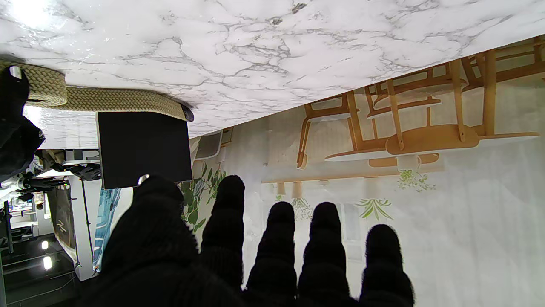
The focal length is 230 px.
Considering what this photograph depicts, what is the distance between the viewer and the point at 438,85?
0.52 m

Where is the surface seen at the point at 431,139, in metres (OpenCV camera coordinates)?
(0.374, -0.053, 0.527)

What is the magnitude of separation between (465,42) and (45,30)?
0.46m

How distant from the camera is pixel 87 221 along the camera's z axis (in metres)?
2.90

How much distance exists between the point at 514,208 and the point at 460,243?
118 mm

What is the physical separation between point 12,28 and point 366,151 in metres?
0.63

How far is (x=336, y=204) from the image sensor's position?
2.060 ft

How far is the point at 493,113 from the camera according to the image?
475 mm

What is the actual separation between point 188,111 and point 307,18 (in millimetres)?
310

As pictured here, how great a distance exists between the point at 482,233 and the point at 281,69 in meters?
0.52

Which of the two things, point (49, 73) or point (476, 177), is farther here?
point (476, 177)

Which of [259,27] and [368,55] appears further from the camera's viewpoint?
[368,55]

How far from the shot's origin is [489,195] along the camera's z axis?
46.6 cm

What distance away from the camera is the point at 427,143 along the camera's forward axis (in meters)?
0.53

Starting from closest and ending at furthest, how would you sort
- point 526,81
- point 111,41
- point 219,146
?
point 111,41 → point 526,81 → point 219,146

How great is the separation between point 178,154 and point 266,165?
0.36 m

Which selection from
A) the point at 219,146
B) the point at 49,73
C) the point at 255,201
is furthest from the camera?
the point at 219,146

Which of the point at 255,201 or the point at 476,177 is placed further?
the point at 255,201

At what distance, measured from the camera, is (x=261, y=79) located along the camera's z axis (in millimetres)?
356

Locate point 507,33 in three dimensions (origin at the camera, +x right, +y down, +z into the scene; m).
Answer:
(0.291, -0.157, 0.275)

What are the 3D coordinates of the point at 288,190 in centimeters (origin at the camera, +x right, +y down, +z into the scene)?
(6.5, 8.5, 71.2)

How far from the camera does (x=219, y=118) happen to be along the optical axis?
22.98 inches

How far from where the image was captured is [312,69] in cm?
33.6
